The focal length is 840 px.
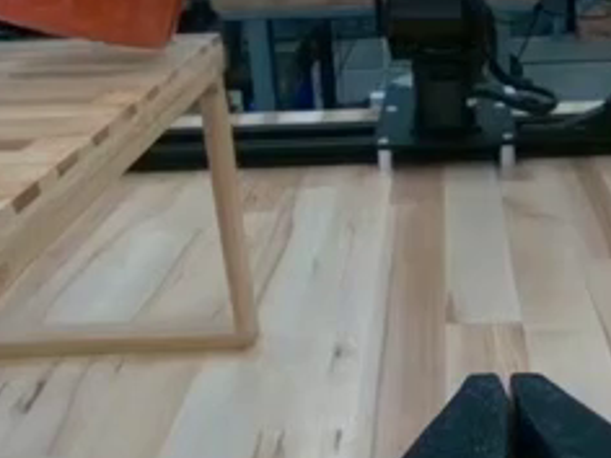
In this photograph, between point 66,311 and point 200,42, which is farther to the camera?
point 66,311

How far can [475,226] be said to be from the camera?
65.3cm

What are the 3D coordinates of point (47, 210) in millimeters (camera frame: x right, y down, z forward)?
(-69, -5, 242)

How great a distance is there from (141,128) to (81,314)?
272 millimetres

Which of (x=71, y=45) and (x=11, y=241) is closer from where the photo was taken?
(x=11, y=241)

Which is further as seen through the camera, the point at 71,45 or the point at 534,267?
the point at 534,267

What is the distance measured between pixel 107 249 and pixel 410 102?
373mm

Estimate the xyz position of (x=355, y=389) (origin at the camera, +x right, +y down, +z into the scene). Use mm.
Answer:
(28, 87, 453)

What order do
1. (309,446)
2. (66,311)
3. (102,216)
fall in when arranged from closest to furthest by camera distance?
1. (309,446)
2. (66,311)
3. (102,216)

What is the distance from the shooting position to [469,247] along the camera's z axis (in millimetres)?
615

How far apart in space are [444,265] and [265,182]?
0.253 metres

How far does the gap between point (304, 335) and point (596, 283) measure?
0.198 metres

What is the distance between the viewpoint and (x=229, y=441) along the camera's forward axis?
0.421 metres

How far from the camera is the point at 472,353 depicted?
47.5cm

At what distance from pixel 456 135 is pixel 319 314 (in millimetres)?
320

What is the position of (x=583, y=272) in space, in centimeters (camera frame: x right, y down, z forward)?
(19.1, 3.0, 55.5)

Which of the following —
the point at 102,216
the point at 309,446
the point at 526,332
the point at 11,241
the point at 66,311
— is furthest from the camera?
the point at 102,216

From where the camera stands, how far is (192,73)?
39.5 cm

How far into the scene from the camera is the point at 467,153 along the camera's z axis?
0.797 m

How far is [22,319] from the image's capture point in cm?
56.8

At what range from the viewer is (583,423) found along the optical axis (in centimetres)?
8.4

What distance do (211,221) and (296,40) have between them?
2799mm

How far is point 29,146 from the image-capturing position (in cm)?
27.4
